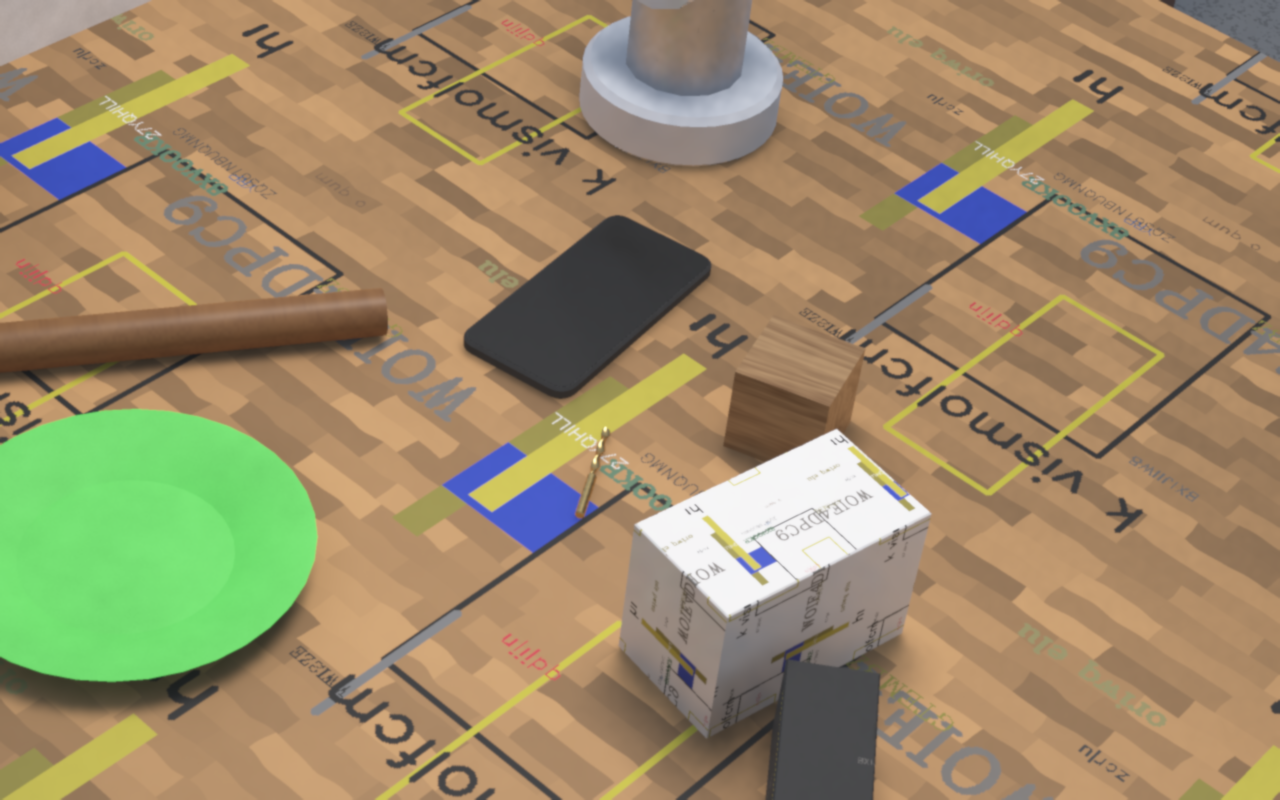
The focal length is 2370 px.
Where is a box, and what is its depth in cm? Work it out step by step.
Location: (770, 578)
Opposite edges: (628, 654), (914, 500)
Apparent span = sqrt((914 - 628)**2 + (654 - 500)**2) = 325 px
Actual span ~ 14.8 cm
Depth = focal length * actual span / apparent span = 2370 * 14.8 / 325 = 107.9 cm
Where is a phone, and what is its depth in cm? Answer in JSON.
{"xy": [587, 306], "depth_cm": 126.6}
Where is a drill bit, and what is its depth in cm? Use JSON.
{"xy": [592, 476], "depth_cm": 117.4}
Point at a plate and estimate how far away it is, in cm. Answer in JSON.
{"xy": [144, 544], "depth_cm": 111.2}
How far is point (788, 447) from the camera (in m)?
1.188
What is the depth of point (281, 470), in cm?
114.1
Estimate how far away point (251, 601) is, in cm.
108.1
